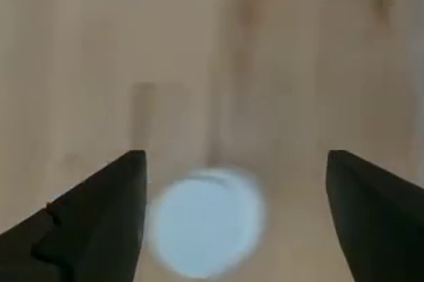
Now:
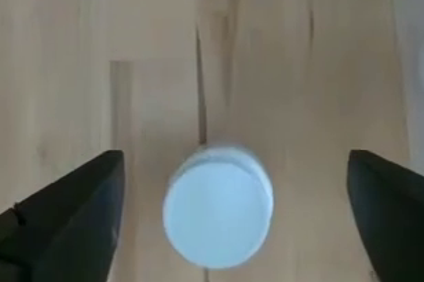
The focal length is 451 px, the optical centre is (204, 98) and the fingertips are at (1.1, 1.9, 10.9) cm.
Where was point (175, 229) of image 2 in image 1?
[166, 241]
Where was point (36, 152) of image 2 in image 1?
[63, 162]
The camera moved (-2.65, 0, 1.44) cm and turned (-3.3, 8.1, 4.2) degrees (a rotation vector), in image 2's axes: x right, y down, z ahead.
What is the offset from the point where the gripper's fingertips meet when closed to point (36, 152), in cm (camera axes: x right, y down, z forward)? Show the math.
Match in image 1: (63, 162)
Lens distortion: small
Corrected for the turn = (63, 162) rotated by (3.3, -8.1, -4.2) degrees = (-5, 152)
Parallax in x = -5 − 36 = -41 px
Pixels from centre = -5 − 204 = -209 px
Depth = (focal length × move right − pixels from centre × move ahead) / parallax = (451 × (-2.65) − (-209) × 1.44) / (-41) = (-1195.15 − (-300.96)) / (-41) = -894.19 / (-41) = 21.8 cm
Right of the camera = (x − centre x) × depth / focal length = (36 − 204) × 21.8 / 451 = -8.1 cm
Down from the camera = (y − centre y) × depth / focal length = (152 − 98) × 21.8 / 451 = 2.6 cm
Offset = (right, down, depth) − fingertips = (-8.1, 2.6, 21.8) − (1.1, 1.9, 10.9) = (-9.2, 0.7, 10.9) cm
Between the fingers? no
